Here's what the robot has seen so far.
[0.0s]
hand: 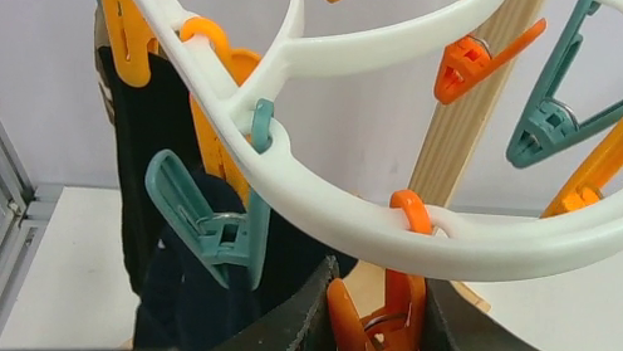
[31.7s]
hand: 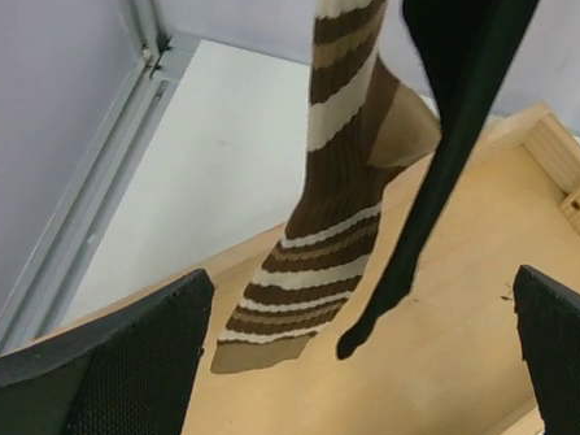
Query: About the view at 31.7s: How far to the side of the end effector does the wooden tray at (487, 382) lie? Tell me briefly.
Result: Should be 0.105 m to the right.
